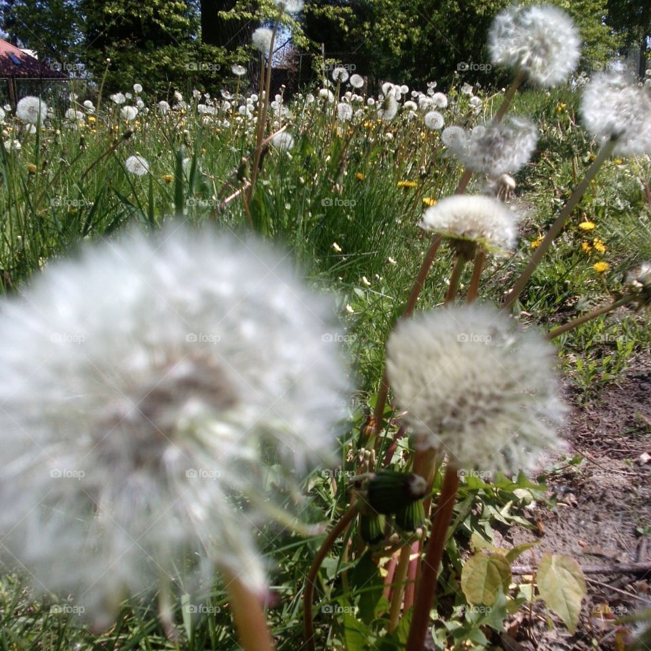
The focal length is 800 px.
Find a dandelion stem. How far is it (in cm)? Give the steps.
Location: (559, 224)
Opposite edges: (504, 308), (613, 138)
Size in the image = √((613 - 504)² + (308 - 138)²) = 202 px
True size ≈ 7.0 cm
Depth = focal length × true size / size in the image = 800 × 7.0 / 202 = 27.7 cm
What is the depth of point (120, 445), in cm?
19.2
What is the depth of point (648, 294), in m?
0.286
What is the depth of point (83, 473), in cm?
19.6
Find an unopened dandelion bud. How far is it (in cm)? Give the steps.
Location: (395, 490)
Opposite edges: (367, 497), (426, 483)
Size in the image = √((426 - 367)² + (497 - 483)²) = 61 px
True size ≈ 1.6 cm
Depth = focal length × true size / size in the image = 800 × 1.6 / 61 = 21.0 cm
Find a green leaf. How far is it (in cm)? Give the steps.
Location: (561, 587)
Opposite edges: (552, 554), (573, 633)
Size in the image = √((573 - 552)² + (633 - 554)²) = 82 px
True size ≈ 3.1 cm
Depth = focal length × true size / size in the image = 800 × 3.1 / 82 = 30.2 cm
